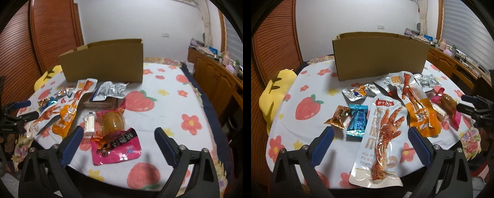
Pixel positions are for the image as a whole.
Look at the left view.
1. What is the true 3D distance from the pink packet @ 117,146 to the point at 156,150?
6.4cm
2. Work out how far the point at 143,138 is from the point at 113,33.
221.5cm
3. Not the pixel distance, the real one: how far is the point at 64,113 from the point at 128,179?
18.4cm
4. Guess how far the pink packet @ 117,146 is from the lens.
13.6cm
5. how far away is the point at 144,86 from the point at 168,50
205.3cm
